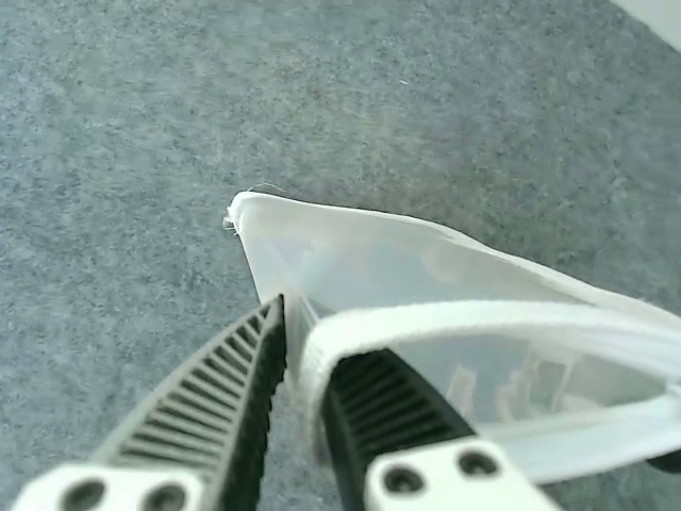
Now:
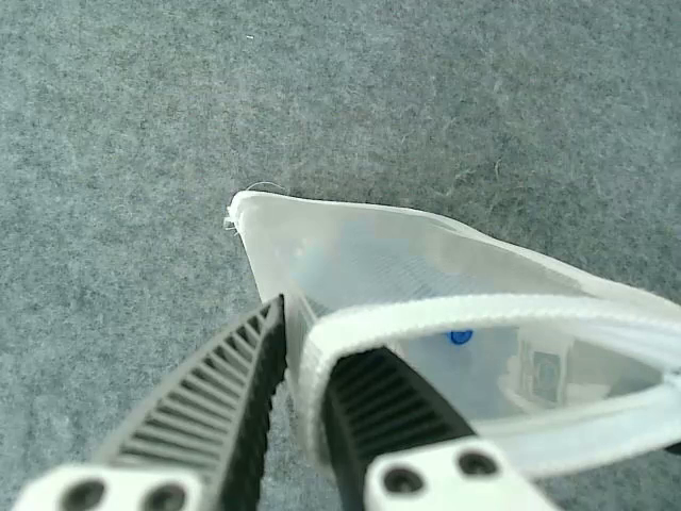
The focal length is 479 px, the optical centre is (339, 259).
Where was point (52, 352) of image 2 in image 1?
[149, 321]
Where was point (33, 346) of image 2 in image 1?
[133, 311]
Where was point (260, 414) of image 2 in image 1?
on the gripper
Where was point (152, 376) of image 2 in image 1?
hidden
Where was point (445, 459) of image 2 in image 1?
on the gripper
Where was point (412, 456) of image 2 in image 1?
on the gripper
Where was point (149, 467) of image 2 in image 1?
on the gripper
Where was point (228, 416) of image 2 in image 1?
on the gripper
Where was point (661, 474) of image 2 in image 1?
out of view
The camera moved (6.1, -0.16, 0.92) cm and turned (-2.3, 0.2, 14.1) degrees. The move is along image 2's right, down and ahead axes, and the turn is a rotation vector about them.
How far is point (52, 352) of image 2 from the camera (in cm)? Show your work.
Same point in image 1: (149, 321)
Lens distortion: small
Without the rotation = (149, 321) rotated by (2.3, -0.2, -14.1) degrees = (167, 346)
Shift in x = 167 - 52 = 115 px
Pixels from centre = 167 - 339 = -172 px
Depth = (focal length * move right - pixels from centre * move ahead) / shift = (479 * 6.1 - (-172) * 0.92) / 115 = (2921.9 - (-158.24)) / 115 = 3080.14 / 115 = 26.8 cm
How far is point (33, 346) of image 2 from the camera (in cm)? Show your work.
Same point in image 1: (133, 311)
Lens distortion: small
Without the rotation = (133, 311) rotated by (2.3, -0.2, -14.1) degrees = (149, 340)
Shift in x = 149 - 33 = 116 px
Pixels from centre = 149 - 339 = -190 px
Depth = (focal length * move right - pixels from centre * move ahead) / shift = (479 * 6.1 - (-190) * 0.92) / 116 = (2921.9 - (-174.8)) / 116 = 3096.7 / 116 = 26.7 cm
